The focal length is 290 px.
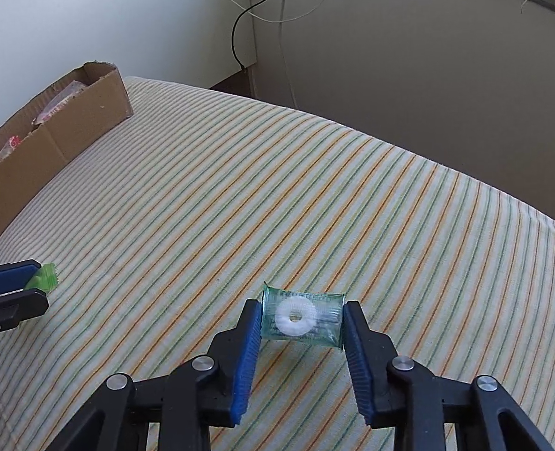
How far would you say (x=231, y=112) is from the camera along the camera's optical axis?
0.857 feet

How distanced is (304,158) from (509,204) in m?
0.164

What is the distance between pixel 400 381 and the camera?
6.7 centimetres

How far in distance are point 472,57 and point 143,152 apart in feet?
1.595

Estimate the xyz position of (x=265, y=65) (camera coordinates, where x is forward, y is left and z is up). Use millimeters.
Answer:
(587, 32, 363)

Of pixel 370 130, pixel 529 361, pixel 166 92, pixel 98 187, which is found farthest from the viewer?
pixel 370 130

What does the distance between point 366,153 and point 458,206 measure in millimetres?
80

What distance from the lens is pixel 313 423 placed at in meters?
0.108

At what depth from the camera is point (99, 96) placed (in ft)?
0.812

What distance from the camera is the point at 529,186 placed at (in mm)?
389

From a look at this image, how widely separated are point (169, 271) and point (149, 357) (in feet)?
0.176

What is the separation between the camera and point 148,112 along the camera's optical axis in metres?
0.293

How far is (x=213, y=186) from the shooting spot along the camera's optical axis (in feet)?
0.667

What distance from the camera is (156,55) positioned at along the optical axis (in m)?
0.438

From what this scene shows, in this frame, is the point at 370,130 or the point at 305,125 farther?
the point at 370,130

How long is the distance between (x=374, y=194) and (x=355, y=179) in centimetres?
1.8

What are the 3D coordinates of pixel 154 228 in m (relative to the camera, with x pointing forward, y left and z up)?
(0.186, 0.085, -0.002)

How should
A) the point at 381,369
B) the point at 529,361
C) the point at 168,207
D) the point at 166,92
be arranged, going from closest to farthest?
the point at 381,369 < the point at 529,361 < the point at 168,207 < the point at 166,92

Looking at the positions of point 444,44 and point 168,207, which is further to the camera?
point 444,44

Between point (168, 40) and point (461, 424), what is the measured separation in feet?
2.029

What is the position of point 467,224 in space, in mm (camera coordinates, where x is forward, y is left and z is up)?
(161, -125, 2)

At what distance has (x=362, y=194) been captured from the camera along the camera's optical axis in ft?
0.609

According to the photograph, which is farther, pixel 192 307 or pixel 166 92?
pixel 166 92
